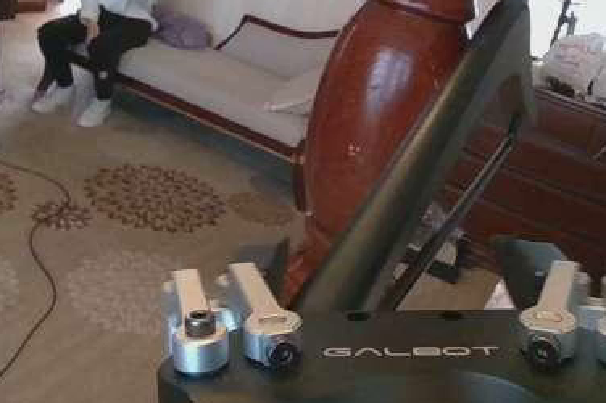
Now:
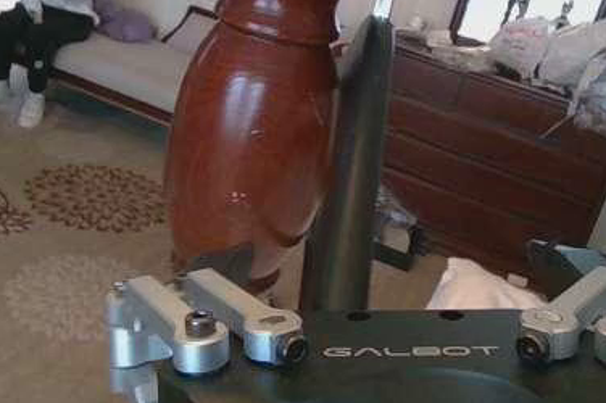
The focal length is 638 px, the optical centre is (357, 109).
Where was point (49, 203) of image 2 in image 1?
[107, 201]
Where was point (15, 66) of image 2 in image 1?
[78, 69]
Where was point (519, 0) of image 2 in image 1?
[568, 19]
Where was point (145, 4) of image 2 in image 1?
[202, 12]
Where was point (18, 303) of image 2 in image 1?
[79, 295]
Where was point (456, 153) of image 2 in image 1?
[506, 168]
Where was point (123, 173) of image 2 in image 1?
[177, 175]
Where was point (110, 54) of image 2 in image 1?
[167, 59]
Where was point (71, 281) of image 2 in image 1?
[128, 276]
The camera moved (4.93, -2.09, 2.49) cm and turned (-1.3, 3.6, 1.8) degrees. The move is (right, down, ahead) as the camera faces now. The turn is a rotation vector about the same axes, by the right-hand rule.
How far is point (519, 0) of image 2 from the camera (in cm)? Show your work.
Same point in image 1: (568, 19)
Lens distortion: small
With the camera's turn undone = (568, 19) rotated by (1.3, -3.6, -1.8) degrees = (522, 0)
Shift in x = 522 - 519 = 3 px, too small to triangulate
Depth by eye ≈ 315.0 cm
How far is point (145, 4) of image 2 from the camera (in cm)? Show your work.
Same point in image 1: (202, 12)
Lens distortion: small
With the camera's turn undone = (202, 12) rotated by (1.3, -3.6, -1.8) degrees = (155, 1)
Shift in x = 155 - 145 = 10 px
Pixels from centre = 155 - 357 = -202 px
Depth = (focal length · move right - pixels from centre · move ahead) / shift = (638 · 4.93 - (-202) · 2.49) / 10 = (3145.34 - (-502.98)) / 10 = 3648.32 / 10 = 364.8 cm
